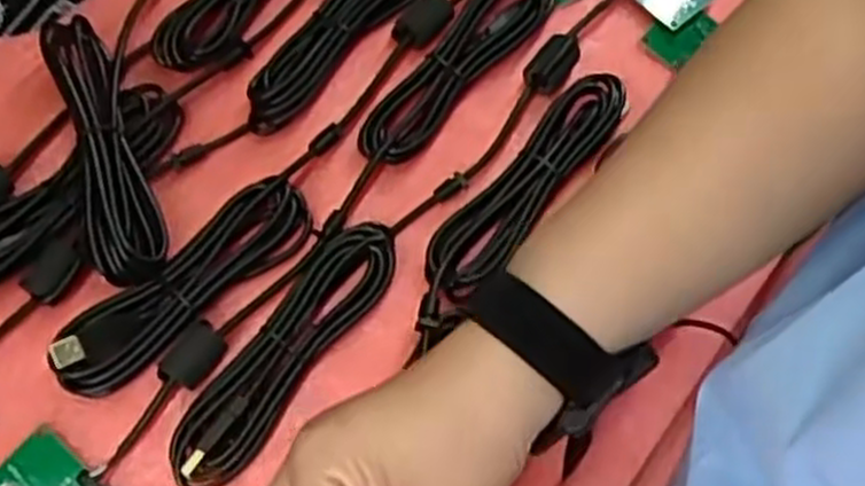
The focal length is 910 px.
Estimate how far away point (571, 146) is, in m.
0.481
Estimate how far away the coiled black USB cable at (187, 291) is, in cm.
45.6
